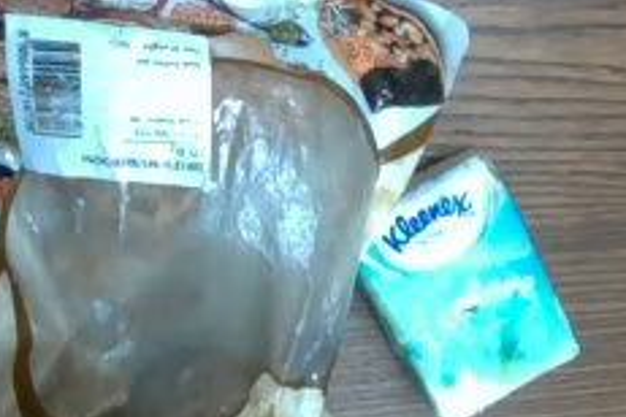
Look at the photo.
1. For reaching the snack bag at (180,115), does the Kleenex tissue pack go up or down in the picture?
up
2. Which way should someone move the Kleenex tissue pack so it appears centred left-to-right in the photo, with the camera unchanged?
left
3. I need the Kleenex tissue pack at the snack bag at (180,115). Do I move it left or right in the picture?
left
